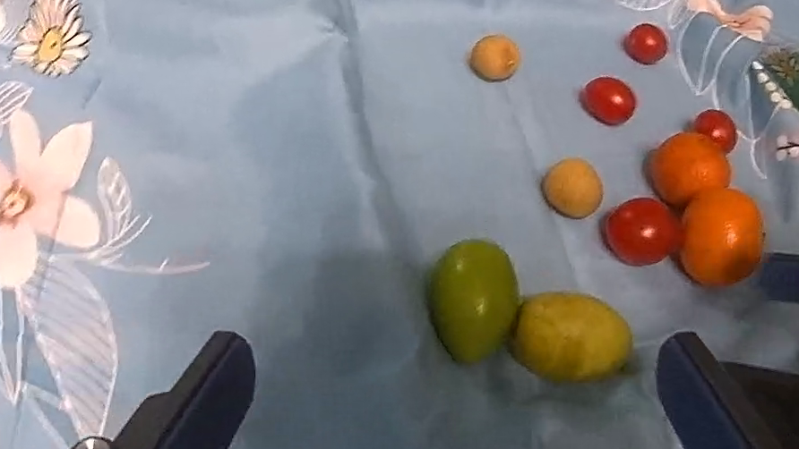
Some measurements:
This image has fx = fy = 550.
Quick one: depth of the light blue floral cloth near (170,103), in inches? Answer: 9.3
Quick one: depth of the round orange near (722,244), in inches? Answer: 8.7
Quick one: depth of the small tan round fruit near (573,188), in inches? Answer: 9.5
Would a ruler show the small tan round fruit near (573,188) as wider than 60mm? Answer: Nope
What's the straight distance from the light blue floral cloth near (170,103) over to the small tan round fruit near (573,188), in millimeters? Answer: 196
